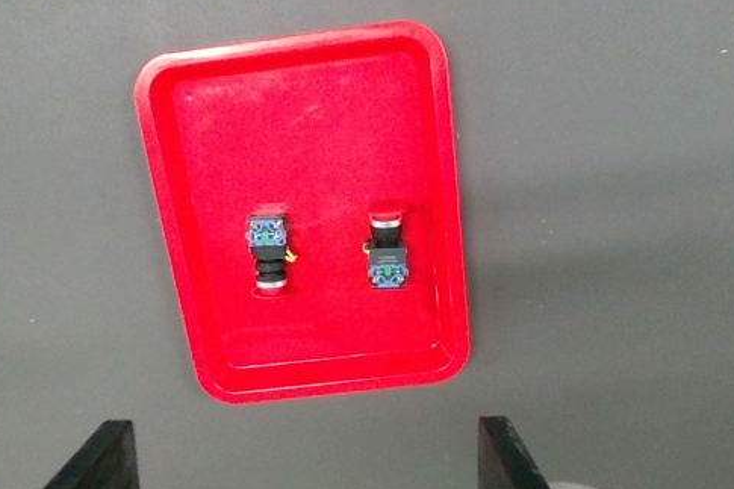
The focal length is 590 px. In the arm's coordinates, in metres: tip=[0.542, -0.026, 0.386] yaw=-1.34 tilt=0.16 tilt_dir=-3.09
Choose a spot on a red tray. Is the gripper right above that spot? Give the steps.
Red tray: at (327, 126)
Going straight down, the gripper lands at: (347, 197)
Gap right in the picture ≈ -0.016 m
Gap up in the picture ≈ 0.066 m
Picture right, in the arm's axes = (cos(yaw), sin(yaw)) = (cos(-1.34), sin(-1.34)) = (0.229, -0.973)
Picture up, in the arm's axes = (-sin(yaw), cos(yaw)) = (0.973, 0.229)
Move = gap right × picture right + gap up × picture up = -0.016 × (0.229, -0.973) + 0.066 × (0.973, 0.229) = (0.061, 0.031) m
New position = tip + move = (0.542, -0.026) + (0.061, 0.031) = (0.603, 0.005) m
Length of the move = √(0.061² + 0.031²) = 0.068 m
Lined up (within 0.02 m)? 0.068 ≥ 0.02, so no
